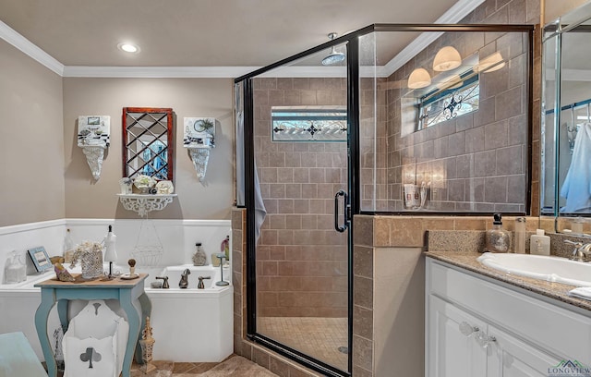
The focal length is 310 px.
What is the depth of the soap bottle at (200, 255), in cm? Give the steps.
Endpoints: (199, 242), (199, 266)
True span ~ 23.7 cm
Span in the image = 266 - 242 = 24 px
Depth = focal length * true span / span in the image = 310 * 23.7 / 24 = 306.1 cm
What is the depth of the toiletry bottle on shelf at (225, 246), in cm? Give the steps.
Endpoints: (227, 235), (226, 261)
True span ~ 25.6 cm
Span in the image = sqrt((227 - 226)**2 + (261 - 235)**2) = 26 px
Depth = focal length * true span / span in the image = 310 * 25.6 / 26 = 305.2 cm
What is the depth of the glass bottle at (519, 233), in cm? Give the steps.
Endpoints: (520, 216), (520, 253)
True span ~ 18.0 cm
Span in the image = 253 - 216 = 37 px
Depth = focal length * true span / span in the image = 310 * 18.0 / 37 = 150.8 cm
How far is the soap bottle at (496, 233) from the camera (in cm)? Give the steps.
Endpoints: (498, 213), (497, 252)
True span ~ 19.4 cm
Span in the image = sqrt((498 - 497)**2 + (252 - 213)**2) = 39 px
Depth = focal length * true span / span in the image = 310 * 19.4 / 39 = 154.2 cm
